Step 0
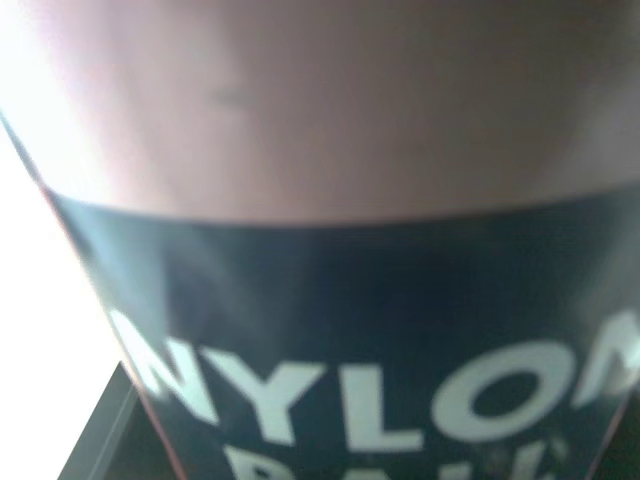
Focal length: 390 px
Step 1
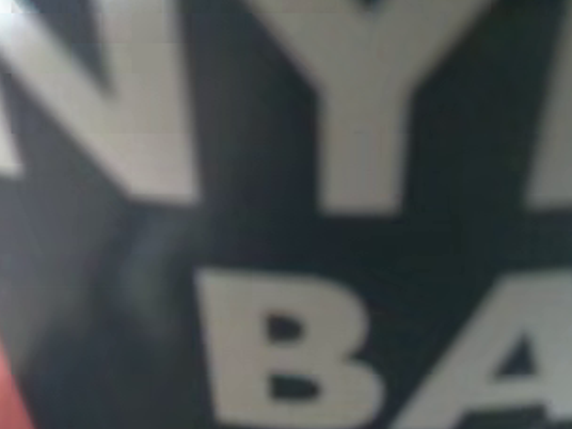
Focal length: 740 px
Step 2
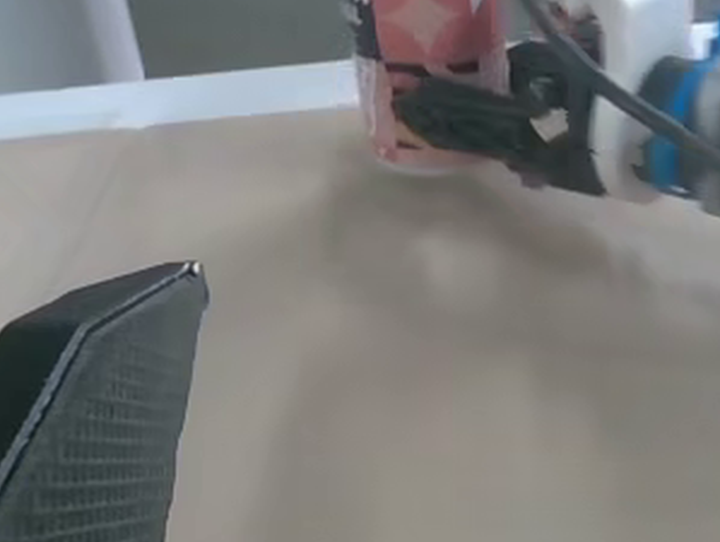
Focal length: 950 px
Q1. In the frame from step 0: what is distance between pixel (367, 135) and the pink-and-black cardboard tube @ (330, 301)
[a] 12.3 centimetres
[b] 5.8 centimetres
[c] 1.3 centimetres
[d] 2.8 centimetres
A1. d

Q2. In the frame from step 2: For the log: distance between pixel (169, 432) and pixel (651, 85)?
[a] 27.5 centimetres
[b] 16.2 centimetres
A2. a

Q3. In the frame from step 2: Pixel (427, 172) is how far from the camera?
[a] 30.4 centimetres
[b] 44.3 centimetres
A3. b

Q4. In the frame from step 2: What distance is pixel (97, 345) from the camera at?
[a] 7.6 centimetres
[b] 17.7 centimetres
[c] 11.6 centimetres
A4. a

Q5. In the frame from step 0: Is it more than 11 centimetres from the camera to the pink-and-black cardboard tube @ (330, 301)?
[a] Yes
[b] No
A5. b

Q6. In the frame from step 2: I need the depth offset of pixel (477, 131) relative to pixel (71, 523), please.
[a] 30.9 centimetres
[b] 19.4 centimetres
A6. a

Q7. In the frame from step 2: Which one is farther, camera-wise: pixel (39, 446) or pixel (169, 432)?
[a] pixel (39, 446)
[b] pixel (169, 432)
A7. b

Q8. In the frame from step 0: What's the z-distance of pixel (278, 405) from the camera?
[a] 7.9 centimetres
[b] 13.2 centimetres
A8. a

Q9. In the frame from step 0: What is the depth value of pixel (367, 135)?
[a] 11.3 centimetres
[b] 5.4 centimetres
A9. b

